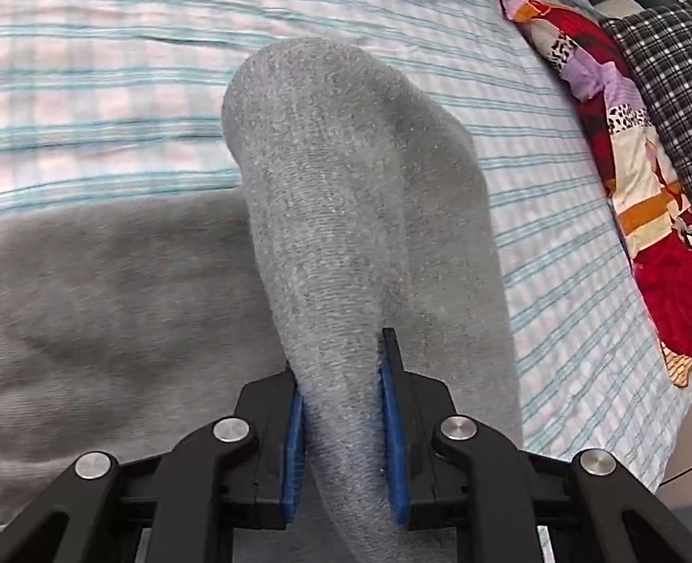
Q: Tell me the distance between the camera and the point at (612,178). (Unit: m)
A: 0.550
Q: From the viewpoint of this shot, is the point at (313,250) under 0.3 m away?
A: Yes.
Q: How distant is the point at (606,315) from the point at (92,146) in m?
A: 0.520
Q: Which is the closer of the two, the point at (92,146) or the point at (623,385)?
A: point at (92,146)
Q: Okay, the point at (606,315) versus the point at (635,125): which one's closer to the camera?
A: point at (606,315)
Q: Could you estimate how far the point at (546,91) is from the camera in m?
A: 0.560
